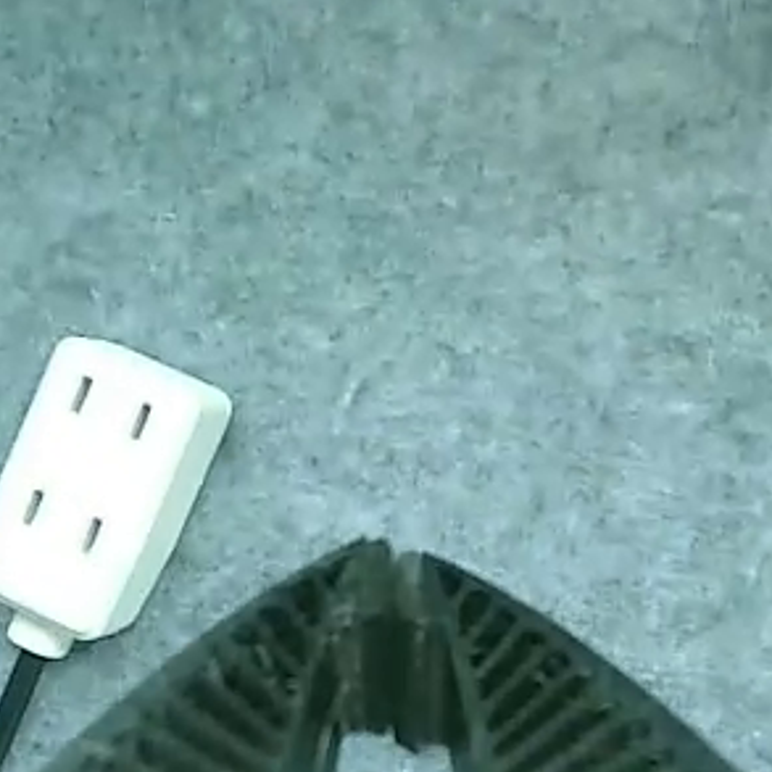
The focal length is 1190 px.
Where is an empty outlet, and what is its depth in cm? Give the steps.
Position in the image: (101, 488)
Opposite edges: (27, 647), (151, 359)
Size in pixels = √((151 − 27)² + (647 − 359)²) = 314 px
Actual size ≈ 5.7 cm
Depth = focal length × actual size / size in pixels = 1190 × 5.7 / 314 = 21.6 cm
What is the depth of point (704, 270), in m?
0.228
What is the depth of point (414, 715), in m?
0.114
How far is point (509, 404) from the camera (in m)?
0.226
